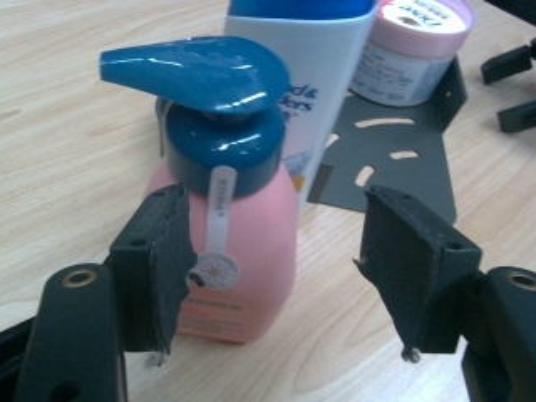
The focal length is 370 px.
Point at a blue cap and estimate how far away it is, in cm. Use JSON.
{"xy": [218, 76], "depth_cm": 8.7}
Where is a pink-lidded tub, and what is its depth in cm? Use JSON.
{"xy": [421, 27], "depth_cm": 27.2}
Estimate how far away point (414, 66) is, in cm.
29.0
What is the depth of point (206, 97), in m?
0.084
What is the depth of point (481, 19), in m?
0.453
